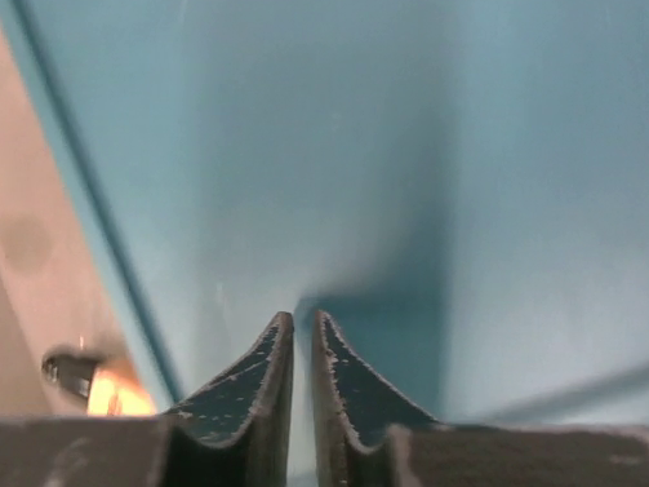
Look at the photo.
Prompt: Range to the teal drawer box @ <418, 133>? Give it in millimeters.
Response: 146

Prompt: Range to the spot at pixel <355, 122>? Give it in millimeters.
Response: 150

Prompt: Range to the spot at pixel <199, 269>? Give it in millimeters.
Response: 164

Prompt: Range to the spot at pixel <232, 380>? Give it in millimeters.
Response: 93

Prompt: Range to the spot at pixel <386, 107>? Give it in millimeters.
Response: 148

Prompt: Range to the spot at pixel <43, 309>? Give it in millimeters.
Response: 259

